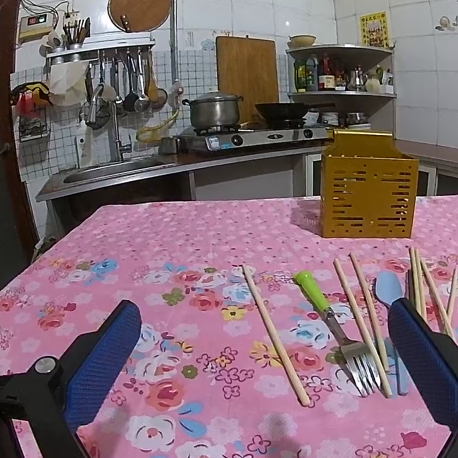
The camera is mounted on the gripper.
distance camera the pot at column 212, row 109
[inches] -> About 53 inches from the camera.
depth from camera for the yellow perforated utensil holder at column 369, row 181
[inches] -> Estimated at 17 inches.
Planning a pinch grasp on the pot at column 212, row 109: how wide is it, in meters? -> Roughly 0.23 meters.
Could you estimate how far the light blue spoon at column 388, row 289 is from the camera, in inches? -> It's 12 inches away.
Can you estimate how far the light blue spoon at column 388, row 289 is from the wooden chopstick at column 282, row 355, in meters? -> That's roughly 0.15 meters.
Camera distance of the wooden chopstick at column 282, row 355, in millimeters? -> About 240 millimeters.
